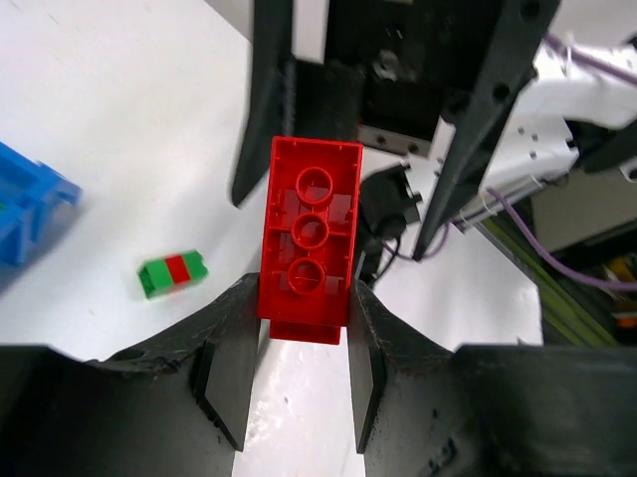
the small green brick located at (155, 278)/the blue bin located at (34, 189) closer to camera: blue bin
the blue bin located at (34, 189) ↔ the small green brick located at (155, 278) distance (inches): 5.4
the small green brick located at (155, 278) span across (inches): 1.2
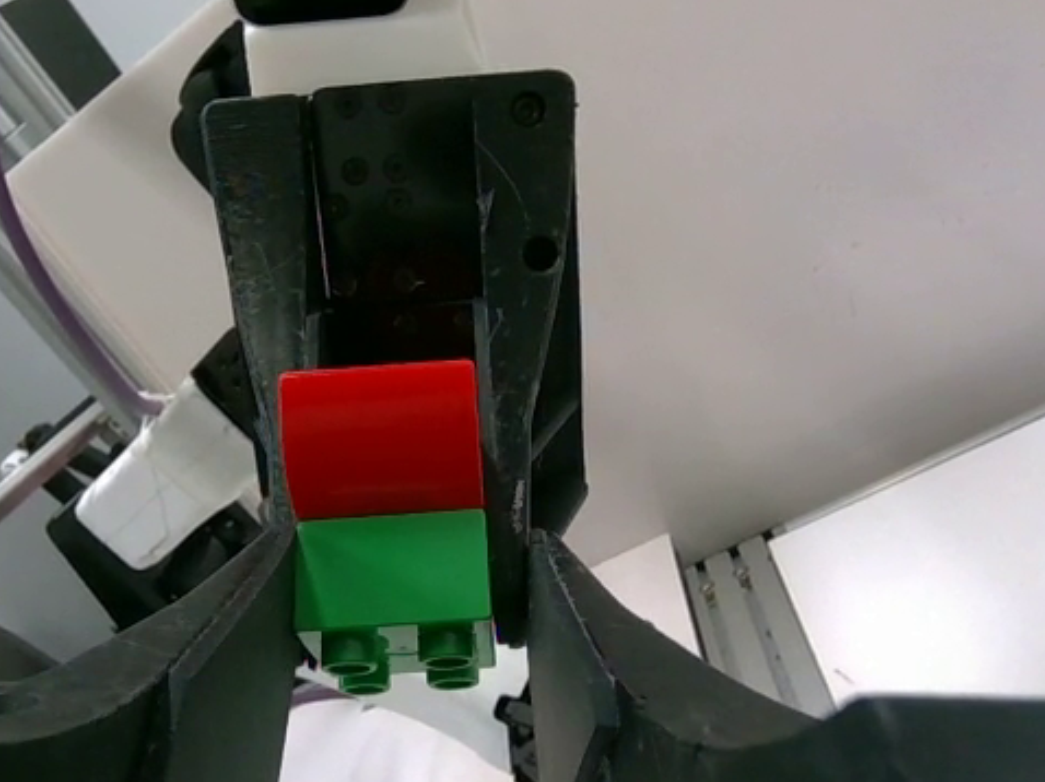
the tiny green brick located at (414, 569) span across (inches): 0.7
